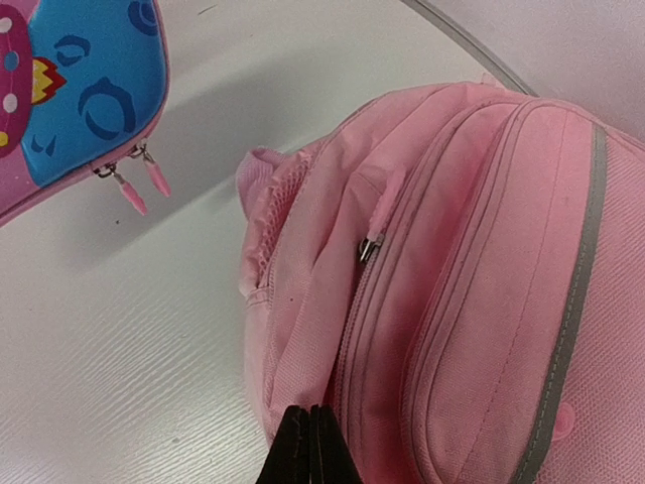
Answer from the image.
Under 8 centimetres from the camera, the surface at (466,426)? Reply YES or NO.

NO.

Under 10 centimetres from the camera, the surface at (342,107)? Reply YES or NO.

NO.

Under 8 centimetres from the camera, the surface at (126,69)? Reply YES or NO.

NO.

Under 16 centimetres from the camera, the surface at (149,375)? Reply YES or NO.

NO.

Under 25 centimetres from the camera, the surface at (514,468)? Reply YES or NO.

YES.

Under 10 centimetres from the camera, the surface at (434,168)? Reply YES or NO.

NO.

